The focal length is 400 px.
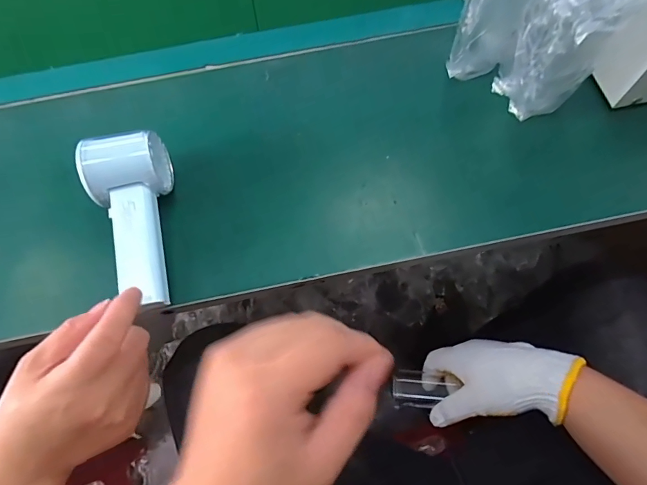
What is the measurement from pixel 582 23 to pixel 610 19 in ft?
0.08

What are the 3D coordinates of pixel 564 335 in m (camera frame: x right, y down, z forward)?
(0.305, 0.118, 0.504)

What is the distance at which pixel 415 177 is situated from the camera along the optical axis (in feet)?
1.53

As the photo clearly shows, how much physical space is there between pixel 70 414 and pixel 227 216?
0.28 metres

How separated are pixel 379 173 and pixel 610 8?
0.817ft

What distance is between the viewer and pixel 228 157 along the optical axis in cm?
47.2

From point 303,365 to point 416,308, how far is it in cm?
82.7

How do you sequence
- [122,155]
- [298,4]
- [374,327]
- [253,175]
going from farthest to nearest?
1. [374,327]
2. [298,4]
3. [253,175]
4. [122,155]

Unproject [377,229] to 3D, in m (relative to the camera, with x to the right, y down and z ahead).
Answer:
(0.067, -0.016, 0.500)

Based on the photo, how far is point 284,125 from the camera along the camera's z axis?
464 mm

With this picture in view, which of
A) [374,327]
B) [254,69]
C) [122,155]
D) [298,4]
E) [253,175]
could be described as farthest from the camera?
[374,327]

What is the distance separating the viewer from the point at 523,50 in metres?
0.35

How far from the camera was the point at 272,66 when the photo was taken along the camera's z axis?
43.5 centimetres

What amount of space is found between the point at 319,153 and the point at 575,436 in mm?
391

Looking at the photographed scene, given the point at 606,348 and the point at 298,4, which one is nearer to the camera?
the point at 606,348

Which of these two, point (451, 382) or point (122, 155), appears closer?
point (122, 155)

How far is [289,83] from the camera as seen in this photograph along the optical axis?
0.44 metres

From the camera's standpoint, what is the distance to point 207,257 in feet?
1.57

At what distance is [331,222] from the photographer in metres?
0.50

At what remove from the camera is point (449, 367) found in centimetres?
45.9

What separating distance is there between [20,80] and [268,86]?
1.001ft

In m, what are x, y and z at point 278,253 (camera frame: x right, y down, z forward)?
(-0.057, 0.013, 0.497)

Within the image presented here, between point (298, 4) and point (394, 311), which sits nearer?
point (298, 4)
